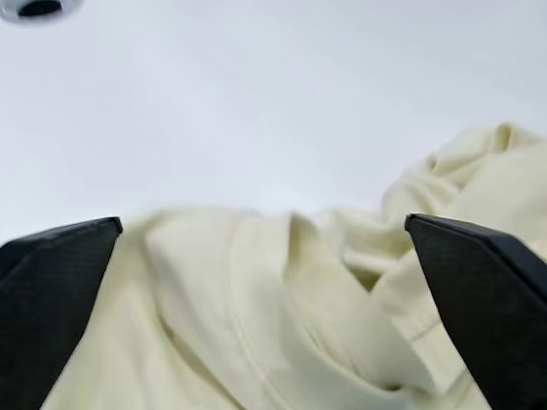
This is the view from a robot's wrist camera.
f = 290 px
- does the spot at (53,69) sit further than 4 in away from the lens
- yes
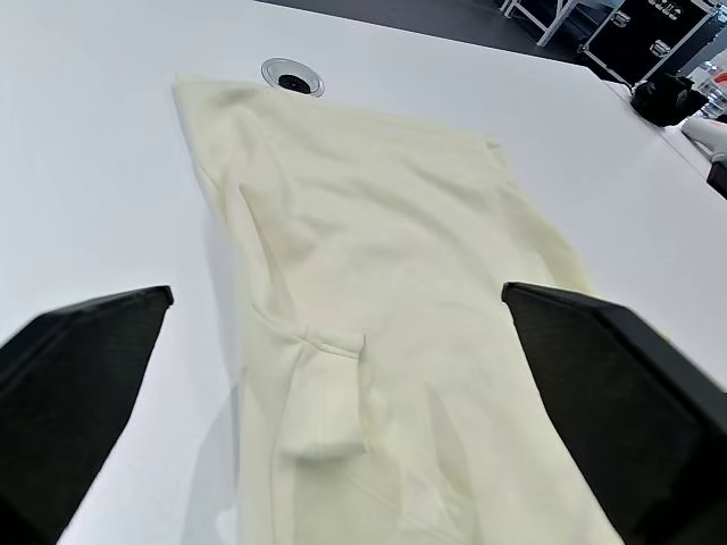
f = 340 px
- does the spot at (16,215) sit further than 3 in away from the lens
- yes
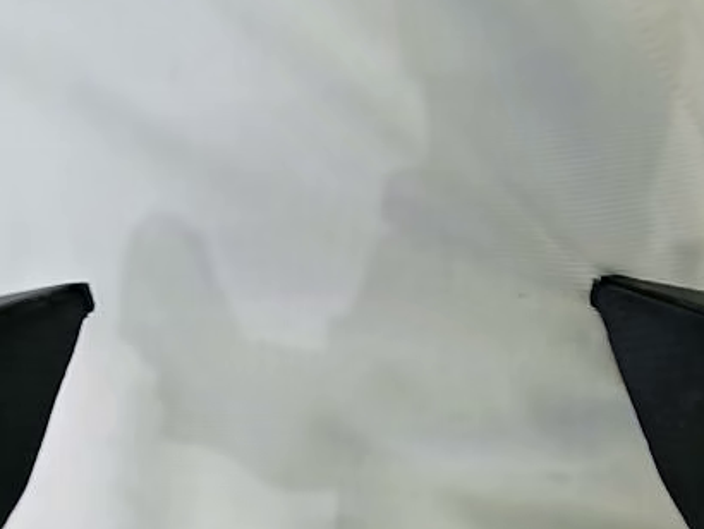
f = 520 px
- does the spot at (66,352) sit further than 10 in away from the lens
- no
